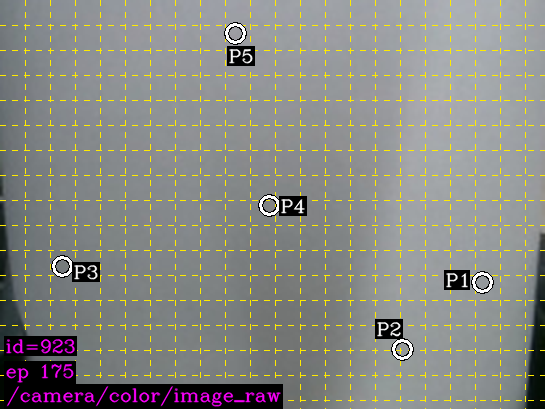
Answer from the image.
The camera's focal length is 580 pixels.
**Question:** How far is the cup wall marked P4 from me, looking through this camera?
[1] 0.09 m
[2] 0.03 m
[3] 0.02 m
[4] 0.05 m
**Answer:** [4]

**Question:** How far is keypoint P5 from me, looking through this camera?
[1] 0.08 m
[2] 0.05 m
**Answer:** [2]

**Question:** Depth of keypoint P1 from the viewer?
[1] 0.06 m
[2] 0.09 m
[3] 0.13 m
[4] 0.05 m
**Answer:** [1]

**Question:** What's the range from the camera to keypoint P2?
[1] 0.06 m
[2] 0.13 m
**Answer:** [1]

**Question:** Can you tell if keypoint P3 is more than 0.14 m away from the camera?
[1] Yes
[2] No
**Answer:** [2]

